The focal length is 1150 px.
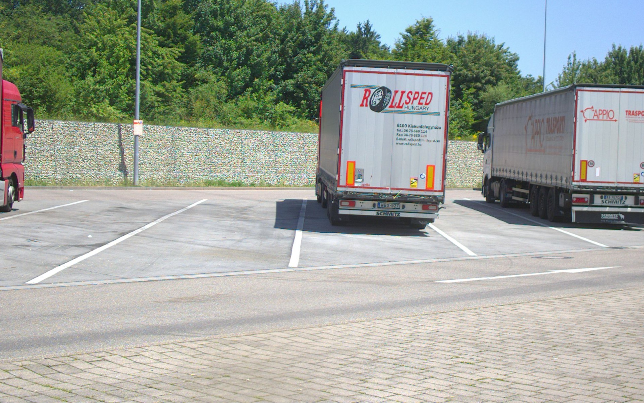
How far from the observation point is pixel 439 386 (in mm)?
7790

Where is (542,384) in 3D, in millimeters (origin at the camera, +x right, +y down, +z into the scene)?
(1553, 1290, 8003)

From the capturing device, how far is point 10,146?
28.3m

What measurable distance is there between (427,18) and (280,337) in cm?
6154

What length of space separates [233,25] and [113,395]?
50.8 meters

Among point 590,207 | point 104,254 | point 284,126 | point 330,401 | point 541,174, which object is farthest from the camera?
point 284,126

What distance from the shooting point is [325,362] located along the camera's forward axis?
8488mm

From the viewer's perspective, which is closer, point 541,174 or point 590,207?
point 590,207

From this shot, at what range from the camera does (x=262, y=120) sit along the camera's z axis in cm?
5560

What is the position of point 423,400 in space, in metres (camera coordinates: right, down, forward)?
(0.65, 1.27, 7.28)

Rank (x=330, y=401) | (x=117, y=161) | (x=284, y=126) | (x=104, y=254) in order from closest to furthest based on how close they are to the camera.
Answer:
(x=330, y=401)
(x=104, y=254)
(x=117, y=161)
(x=284, y=126)

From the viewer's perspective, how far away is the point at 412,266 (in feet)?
63.9

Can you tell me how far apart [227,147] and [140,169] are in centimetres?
509

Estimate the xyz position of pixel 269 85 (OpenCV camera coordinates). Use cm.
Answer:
(-253, -556, 5739)

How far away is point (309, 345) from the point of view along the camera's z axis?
9345mm

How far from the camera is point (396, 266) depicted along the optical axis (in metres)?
19.6

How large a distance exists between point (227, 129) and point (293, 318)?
40.8m

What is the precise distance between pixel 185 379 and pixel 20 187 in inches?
903

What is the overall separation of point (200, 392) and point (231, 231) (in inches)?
721

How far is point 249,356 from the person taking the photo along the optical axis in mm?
8734

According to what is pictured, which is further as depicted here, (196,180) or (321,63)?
(321,63)

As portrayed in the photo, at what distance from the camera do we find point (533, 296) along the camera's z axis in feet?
47.4

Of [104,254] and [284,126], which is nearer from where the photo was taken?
[104,254]
